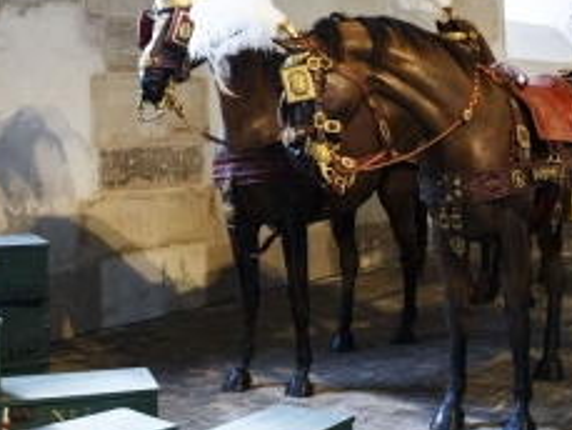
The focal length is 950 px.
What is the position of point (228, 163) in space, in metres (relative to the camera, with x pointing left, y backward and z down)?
(0.27, -4.40, -0.24)

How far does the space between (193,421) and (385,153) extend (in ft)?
4.40

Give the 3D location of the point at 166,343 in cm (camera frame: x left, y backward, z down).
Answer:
(66, -535, 70)

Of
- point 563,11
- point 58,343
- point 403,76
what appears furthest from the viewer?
point 563,11

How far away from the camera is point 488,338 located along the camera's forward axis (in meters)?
5.40

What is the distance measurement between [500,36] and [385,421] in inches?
270

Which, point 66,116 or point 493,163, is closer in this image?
point 493,163

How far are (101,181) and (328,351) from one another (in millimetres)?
1679

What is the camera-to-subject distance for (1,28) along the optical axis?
5.10m

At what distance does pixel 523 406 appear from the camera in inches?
145

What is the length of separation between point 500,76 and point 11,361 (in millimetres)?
2435

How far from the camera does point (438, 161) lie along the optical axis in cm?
363

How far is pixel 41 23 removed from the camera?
5292 millimetres

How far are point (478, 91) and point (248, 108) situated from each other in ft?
3.59

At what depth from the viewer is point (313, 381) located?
4.62 meters

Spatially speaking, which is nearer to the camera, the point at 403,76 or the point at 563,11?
the point at 403,76

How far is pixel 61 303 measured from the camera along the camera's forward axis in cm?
545

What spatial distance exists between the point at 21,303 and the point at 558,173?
7.79ft

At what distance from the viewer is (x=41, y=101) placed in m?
5.33

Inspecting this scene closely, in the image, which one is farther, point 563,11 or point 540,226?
point 563,11

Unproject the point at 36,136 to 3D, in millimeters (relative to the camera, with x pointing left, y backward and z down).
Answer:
(1409, -5322, -447)

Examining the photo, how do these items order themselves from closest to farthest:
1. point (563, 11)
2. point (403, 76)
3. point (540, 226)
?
point (403, 76) < point (540, 226) < point (563, 11)

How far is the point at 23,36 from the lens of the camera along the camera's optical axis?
5219 millimetres
